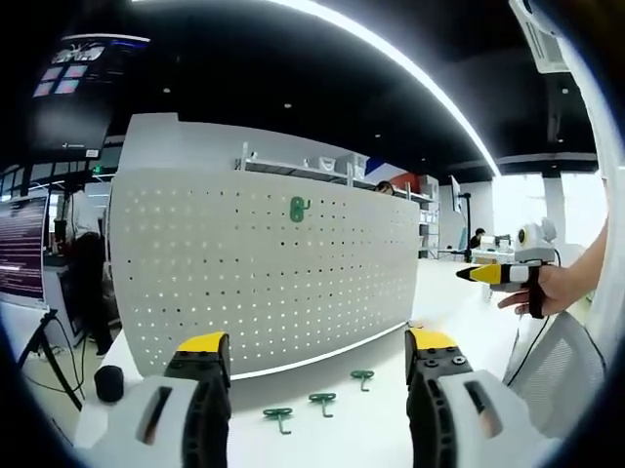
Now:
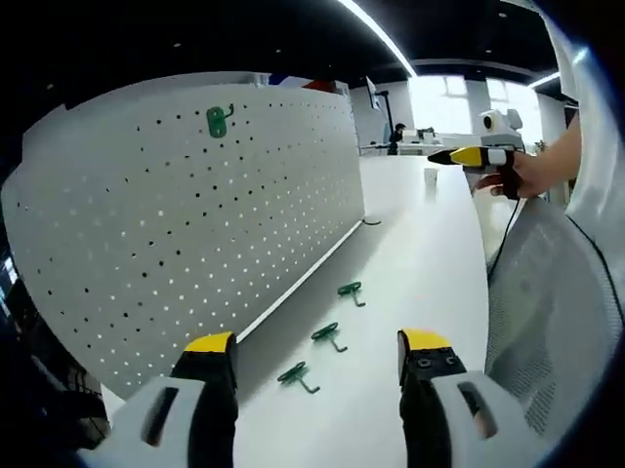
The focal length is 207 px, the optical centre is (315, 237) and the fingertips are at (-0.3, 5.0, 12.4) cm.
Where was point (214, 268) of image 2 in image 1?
[259, 315]
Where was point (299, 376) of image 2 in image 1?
[281, 417]
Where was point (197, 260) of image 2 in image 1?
[249, 304]
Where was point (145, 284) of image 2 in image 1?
[203, 299]
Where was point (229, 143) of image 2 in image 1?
[302, 228]
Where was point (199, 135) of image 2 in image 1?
[281, 215]
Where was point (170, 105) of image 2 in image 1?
[264, 185]
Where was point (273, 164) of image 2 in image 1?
[335, 254]
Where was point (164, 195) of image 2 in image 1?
[242, 249]
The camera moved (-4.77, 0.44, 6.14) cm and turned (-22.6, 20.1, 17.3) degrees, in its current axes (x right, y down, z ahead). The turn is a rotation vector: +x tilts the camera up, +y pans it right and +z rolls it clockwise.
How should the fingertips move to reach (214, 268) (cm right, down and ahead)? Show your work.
Same point in image 1: (259, 315)
Lens distortion: too large to triangulate
Depth ~ 25.0 cm
Right of the camera ~ -13.5 cm
Down from the camera ~ 4.1 cm
Offset = (right, down, depth) - fingertips = (-13.5, 4.1, 25.0) - (-0.3, 5.0, 12.4) = (-13.2, -0.9, 12.6) cm
Would closing now pinch that exact spot? no
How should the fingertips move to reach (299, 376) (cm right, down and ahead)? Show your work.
Same point in image 1: (281, 417)
Lens distortion: too large to triangulate
Depth ~ 22.7 cm
Right of the camera ~ -2.2 cm
Down from the camera ~ 18.1 cm
Offset = (right, down, depth) - fingertips = (-2.2, 18.1, 22.7) - (-0.3, 5.0, 12.4) = (-1.9, 13.1, 10.3) cm
Would closing now pinch that exact spot? no
